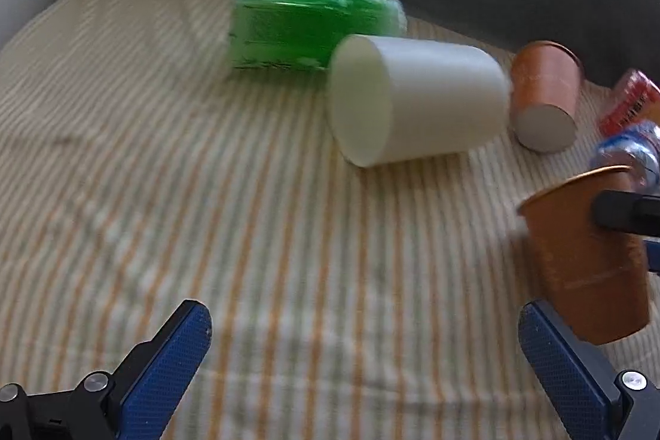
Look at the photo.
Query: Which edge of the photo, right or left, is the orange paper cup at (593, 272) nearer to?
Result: right
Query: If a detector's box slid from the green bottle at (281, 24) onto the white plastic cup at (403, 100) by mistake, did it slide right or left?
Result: right
